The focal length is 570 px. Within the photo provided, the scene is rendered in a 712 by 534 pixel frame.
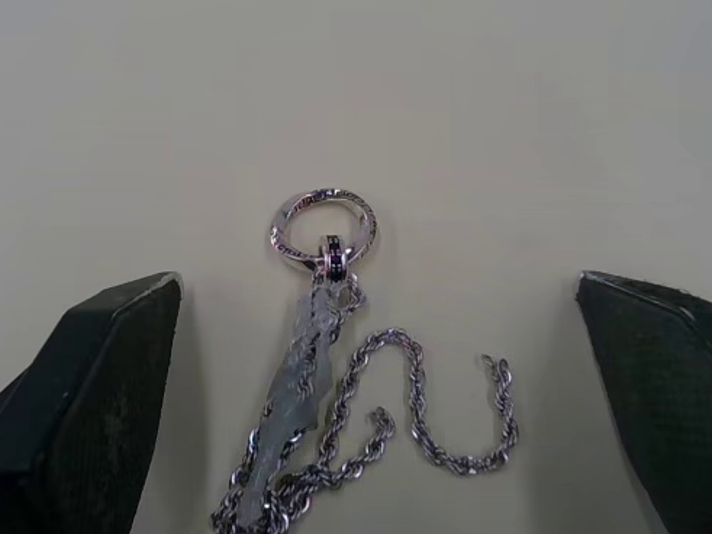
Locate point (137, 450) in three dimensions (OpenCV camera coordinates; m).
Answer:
(-0.031, 0.026, 0.081)

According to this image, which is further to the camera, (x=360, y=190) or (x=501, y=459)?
(x=360, y=190)

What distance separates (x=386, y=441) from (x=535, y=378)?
2.7 centimetres

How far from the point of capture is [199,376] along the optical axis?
0.325 feet

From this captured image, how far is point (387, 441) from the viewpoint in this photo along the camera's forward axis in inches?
3.69

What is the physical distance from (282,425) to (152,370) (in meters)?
0.02

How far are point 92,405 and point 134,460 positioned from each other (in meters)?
0.02

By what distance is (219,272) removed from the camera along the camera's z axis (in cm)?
11.0

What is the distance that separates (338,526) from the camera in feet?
0.29

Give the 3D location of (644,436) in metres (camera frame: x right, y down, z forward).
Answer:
(0.041, 0.024, 0.084)

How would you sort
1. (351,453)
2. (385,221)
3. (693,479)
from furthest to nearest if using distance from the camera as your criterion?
(385,221) > (351,453) > (693,479)

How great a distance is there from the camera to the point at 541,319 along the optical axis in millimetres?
104

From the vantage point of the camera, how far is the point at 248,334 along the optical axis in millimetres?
103

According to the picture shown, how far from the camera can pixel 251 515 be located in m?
0.09

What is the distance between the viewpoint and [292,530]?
0.287 ft

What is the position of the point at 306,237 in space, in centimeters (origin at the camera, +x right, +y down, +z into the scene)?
(-1.0, -0.6, 11.4)

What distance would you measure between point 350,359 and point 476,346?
0.87 inches

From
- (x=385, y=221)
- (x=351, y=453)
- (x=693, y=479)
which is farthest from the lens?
(x=385, y=221)

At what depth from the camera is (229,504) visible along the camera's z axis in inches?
3.46

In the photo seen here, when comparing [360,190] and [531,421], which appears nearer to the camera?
[531,421]

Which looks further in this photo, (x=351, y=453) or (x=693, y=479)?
(x=351, y=453)

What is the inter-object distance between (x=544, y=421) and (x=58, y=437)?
2.82 inches

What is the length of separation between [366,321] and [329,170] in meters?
0.04
